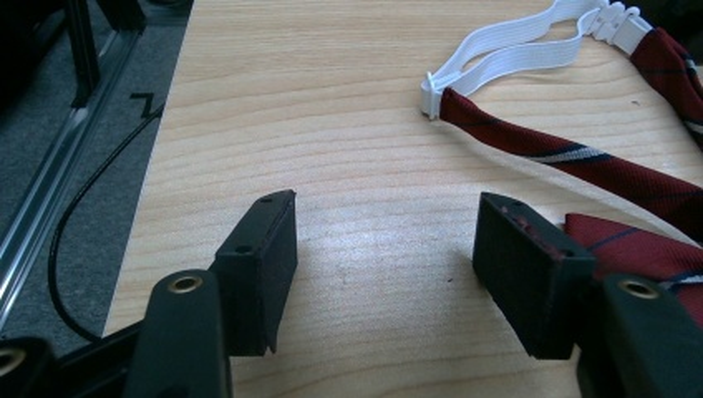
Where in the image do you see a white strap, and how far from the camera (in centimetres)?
(514, 45), 14 cm
